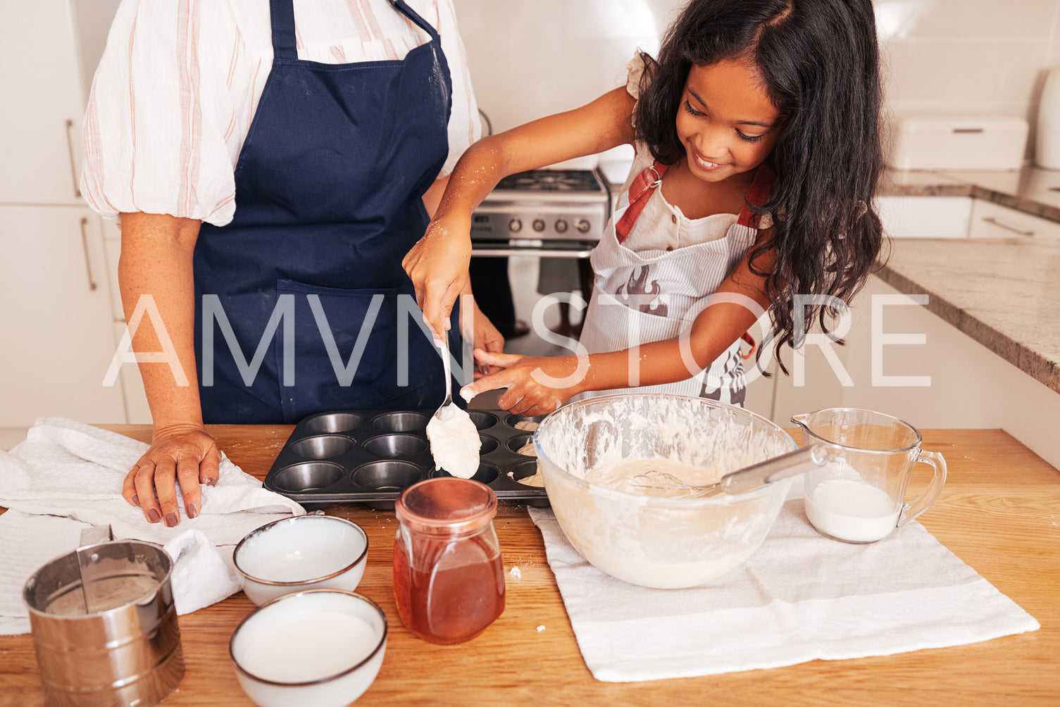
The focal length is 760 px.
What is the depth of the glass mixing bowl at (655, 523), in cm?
74.7
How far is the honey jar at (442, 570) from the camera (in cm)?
70.2
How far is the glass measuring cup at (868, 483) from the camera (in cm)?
86.8
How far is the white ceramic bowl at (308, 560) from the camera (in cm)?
76.3
